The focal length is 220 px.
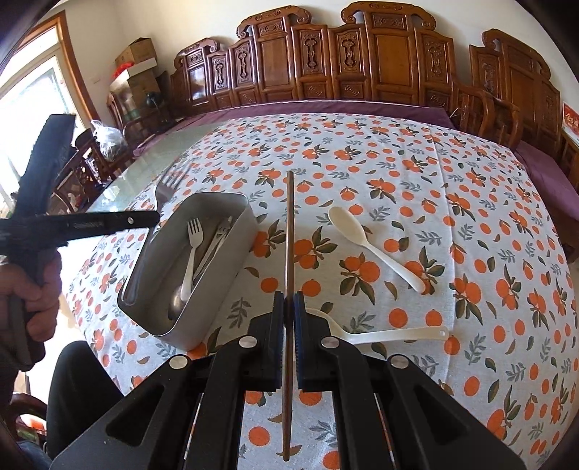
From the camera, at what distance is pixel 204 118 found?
1.324 m

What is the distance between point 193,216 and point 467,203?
0.451 meters

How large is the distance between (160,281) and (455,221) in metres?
0.444

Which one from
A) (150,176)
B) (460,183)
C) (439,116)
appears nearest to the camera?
(460,183)

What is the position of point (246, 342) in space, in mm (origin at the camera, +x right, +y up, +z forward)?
(-16, -38, 80)

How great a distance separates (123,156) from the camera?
4.502ft

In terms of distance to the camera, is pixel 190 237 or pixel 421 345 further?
pixel 190 237

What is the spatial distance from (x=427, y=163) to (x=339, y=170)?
184 millimetres

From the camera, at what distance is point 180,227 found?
12.42 inches

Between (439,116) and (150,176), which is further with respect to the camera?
(439,116)

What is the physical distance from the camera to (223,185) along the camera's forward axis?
1.378 feet

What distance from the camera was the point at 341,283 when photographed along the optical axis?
241mm

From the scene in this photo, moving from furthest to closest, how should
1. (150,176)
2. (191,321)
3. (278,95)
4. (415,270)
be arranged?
(278,95) > (150,176) > (415,270) > (191,321)

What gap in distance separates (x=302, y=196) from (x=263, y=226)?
3.18 inches

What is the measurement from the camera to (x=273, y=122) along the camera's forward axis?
0.615m

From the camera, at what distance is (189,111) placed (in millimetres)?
1537

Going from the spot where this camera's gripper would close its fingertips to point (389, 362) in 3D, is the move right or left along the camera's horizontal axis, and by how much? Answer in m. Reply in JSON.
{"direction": "right", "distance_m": 0.036}

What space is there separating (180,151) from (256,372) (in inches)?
29.92

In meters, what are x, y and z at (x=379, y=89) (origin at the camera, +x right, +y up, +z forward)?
(0.491, 0.837, 0.916)

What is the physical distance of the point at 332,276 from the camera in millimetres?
249

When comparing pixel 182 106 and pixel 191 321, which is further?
pixel 182 106

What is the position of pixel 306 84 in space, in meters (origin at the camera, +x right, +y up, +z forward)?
(0.109, 0.950, 1.073)

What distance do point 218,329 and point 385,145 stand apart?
0.463 meters

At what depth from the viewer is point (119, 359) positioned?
214 mm

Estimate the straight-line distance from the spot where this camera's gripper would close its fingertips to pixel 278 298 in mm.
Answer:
18

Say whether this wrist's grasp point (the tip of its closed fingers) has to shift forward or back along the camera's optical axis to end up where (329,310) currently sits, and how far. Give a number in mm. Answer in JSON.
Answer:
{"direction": "forward", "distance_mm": 95}

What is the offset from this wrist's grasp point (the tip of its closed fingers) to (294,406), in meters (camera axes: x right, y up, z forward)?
(0.005, -0.114, 0.037)
